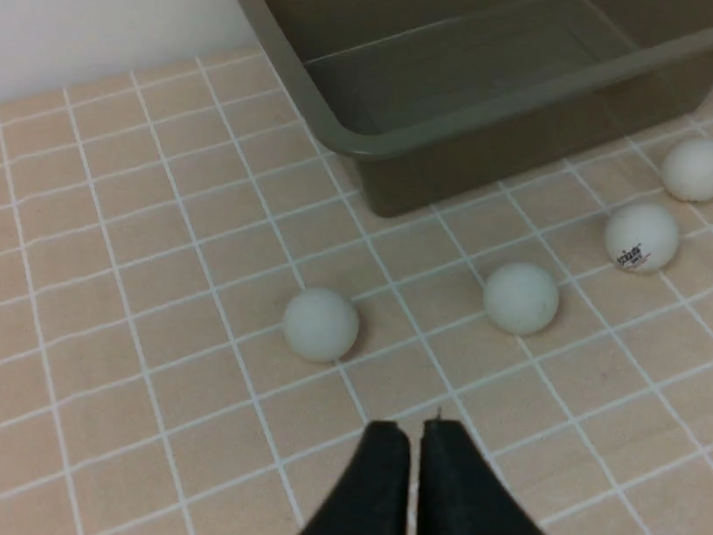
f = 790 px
Camera-to-spot at pixel (280, 169) range in cm? 50.5
How long would a straight line from the spot at pixel (656, 63) to the spot at pixel (152, 3) be in cm? 33.9
How far does the camera sit from the spot at pixel (182, 18) in cm? 57.4
Does the camera see the spot at pixel (152, 3) from a shorter distance than the spot at pixel (656, 63)? Answer yes or no. No
What's the camera's distance to the spot at pixel (114, 302) in cm? 44.2
Estimate the distance between the camera and the spot at pixel (310, 509). Use cm. 36.6
